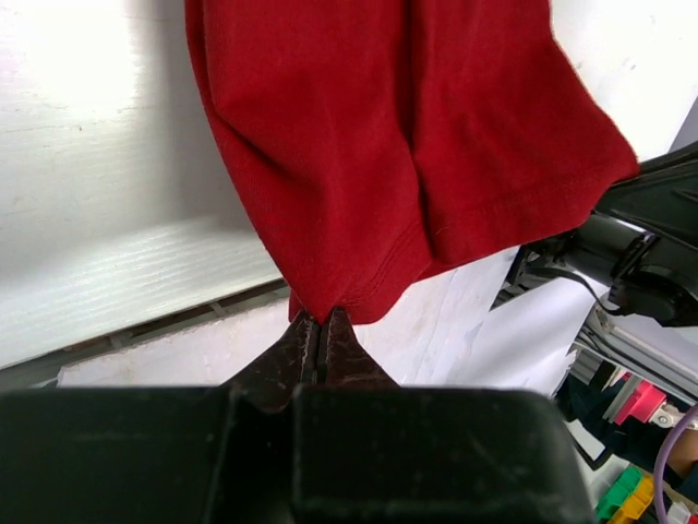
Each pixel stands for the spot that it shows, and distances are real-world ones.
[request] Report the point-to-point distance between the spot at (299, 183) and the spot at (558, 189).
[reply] Around 13.2 cm
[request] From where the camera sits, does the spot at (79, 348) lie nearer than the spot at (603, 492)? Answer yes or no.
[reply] Yes
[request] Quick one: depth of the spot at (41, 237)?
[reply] Around 15.1 cm
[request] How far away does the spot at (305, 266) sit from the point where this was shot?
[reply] Around 14.7 cm
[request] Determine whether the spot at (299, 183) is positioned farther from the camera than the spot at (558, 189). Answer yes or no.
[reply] No
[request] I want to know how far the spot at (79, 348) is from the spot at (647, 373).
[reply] Around 81.1 cm
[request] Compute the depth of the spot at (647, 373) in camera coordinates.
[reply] Around 69.3 cm
